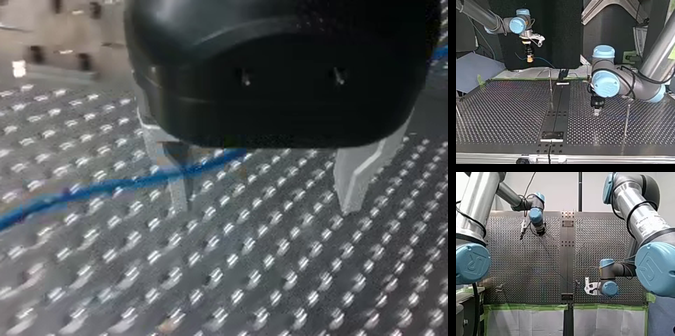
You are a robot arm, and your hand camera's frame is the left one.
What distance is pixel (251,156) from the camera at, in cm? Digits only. 27.8
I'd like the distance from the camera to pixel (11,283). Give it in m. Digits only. 0.181
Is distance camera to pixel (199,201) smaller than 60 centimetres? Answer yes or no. yes
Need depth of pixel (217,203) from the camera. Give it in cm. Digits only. 24.2
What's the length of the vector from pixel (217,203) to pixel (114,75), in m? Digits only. 0.128
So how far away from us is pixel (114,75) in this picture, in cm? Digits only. 30.3
